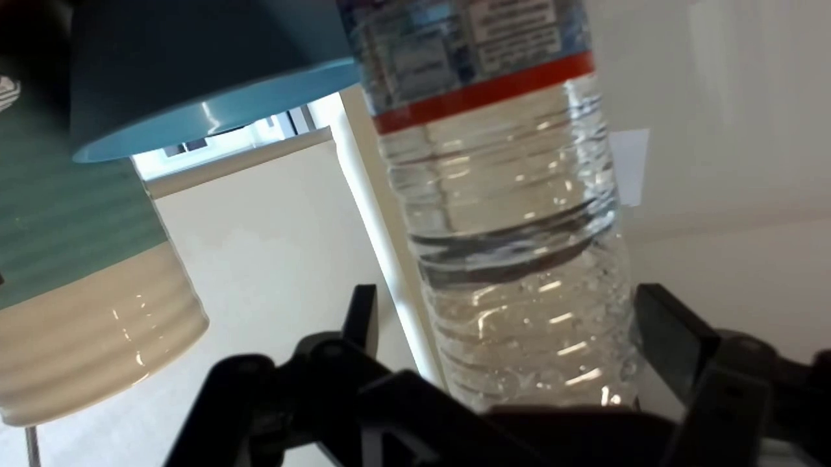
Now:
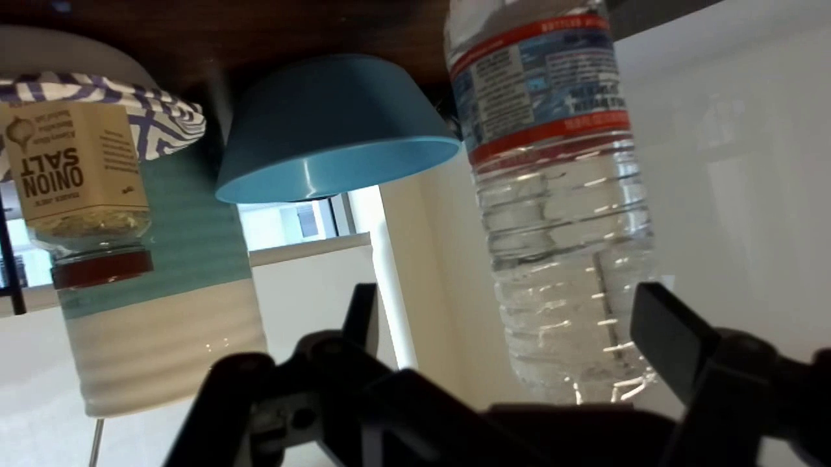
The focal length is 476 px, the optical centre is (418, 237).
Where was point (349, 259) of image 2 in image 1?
[311, 159]
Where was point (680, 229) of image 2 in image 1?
[658, 88]
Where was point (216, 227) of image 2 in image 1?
[103, 190]
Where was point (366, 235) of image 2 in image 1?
[326, 129]
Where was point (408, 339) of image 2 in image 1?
[385, 232]
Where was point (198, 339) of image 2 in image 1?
[114, 327]
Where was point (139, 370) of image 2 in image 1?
[51, 373]
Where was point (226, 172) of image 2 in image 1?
[80, 135]
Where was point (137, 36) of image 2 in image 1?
out of view
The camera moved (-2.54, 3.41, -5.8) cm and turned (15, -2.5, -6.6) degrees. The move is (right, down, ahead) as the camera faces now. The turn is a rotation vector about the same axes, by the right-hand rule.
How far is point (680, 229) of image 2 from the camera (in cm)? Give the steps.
Match in image 1: (658, 88)
Lens distortion: small
Corrected for the turn = (658, 88) rotated by (-15, 2.5, 6.6) degrees = (683, 244)
Parallax in y = 244 − 229 = 15 px
Pixels from centre = 244 − 237 = 7 px
Depth = (focal length × move down − pixels from centre × move ahead) / parallax = (476 × 3.41 − 7 × (-5.8)) / 15 = (1623.16 − (-40.6)) / 15 = 1663.76 / 15 = 110.9 cm
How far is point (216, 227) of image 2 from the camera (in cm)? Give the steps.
Match in image 1: (103, 190)
Lens distortion: small
Corrected for the turn = (103, 190) rotated by (-15, 2.5, 6.6) degrees = (133, 281)
Parallax in x = 133 − 216 = -83 px
Pixels from centre = 133 − 418 = -285 px
Depth = (focal length × move right − pixels from centre × move ahead) / parallax = (476 × (-2.54) − (-285) × (-5.8)) / (-83) = (-1209.04 − 1653) / (-83) = -2862.04 / (-83) = 34.5 cm
